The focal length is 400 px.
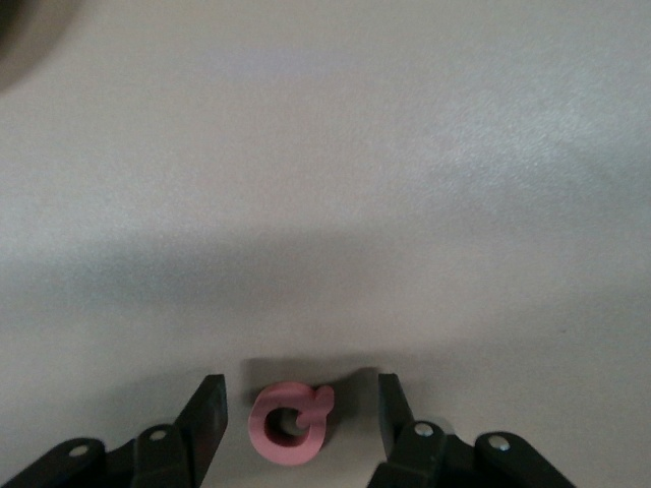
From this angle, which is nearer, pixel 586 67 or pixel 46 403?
pixel 586 67

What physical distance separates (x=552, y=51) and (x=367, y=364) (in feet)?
0.46

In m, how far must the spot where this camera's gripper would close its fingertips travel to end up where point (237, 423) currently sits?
0.03

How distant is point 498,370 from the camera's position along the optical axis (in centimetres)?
15.8

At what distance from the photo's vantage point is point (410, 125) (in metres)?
0.15

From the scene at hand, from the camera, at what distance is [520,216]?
0.15 metres

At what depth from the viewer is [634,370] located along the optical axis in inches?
6.08

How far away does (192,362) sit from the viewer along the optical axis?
0.549 feet

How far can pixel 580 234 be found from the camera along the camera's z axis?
0.15 m

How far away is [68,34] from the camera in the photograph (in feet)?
0.52

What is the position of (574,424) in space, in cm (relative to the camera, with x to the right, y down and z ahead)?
(10.0, 7.3, 15.8)

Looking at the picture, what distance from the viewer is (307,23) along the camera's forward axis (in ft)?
0.50

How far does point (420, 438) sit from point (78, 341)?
0.486ft

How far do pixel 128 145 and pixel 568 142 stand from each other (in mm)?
174

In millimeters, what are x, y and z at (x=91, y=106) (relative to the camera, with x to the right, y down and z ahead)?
(-98, -58, 161)

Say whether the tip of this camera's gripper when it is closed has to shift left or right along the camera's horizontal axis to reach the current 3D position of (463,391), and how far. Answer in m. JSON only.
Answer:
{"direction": "right", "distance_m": 0.066}

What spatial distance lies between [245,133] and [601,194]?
0.14 m

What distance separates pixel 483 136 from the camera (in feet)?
0.50

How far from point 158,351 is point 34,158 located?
0.10 metres

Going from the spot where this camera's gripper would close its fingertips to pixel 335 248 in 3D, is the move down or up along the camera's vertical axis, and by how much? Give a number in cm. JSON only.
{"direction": "up", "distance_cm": 5.9}

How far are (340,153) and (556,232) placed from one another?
9.0cm

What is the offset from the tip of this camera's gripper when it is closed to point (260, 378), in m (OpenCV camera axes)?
(-0.017, -0.004, 0.002)

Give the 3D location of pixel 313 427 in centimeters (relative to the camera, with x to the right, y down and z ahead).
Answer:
(-0.6, 7.3, 15.8)
